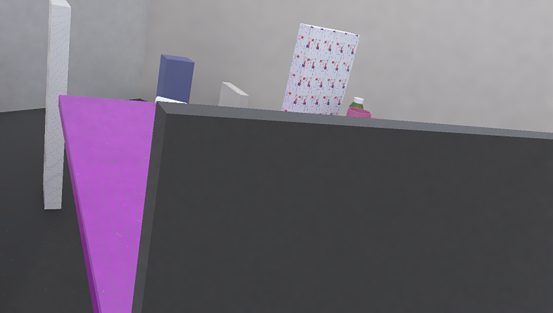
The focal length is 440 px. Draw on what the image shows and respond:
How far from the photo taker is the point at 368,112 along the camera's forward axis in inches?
50.32

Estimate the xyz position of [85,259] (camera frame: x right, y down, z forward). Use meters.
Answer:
(-0.232, 0.125, 0.531)

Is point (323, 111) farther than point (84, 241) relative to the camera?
Yes

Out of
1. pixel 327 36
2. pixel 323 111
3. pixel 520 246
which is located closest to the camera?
pixel 520 246

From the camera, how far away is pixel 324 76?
4.170 ft

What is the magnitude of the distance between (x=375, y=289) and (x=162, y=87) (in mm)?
2623

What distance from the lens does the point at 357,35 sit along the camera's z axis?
1299 millimetres

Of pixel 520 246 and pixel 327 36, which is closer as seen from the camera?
pixel 520 246

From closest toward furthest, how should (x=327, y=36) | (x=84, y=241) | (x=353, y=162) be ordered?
(x=353, y=162), (x=84, y=241), (x=327, y=36)

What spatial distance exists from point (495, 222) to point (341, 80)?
1012mm

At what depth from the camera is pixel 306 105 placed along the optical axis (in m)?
1.265

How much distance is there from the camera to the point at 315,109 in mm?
1302

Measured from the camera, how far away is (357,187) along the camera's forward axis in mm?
270

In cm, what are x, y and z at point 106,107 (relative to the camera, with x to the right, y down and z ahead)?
(-40.8, -11.8, 104.6)

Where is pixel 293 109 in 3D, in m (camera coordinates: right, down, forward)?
(0.050, -0.135, 1.248)

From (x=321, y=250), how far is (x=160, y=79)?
105.82 inches

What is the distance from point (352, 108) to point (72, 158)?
0.804 m

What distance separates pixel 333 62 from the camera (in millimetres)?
1274

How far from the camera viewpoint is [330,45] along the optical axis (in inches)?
48.79

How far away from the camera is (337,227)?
276 mm

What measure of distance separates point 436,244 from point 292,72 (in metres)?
0.961

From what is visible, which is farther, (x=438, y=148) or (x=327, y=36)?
(x=327, y=36)

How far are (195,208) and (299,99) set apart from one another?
1.038m
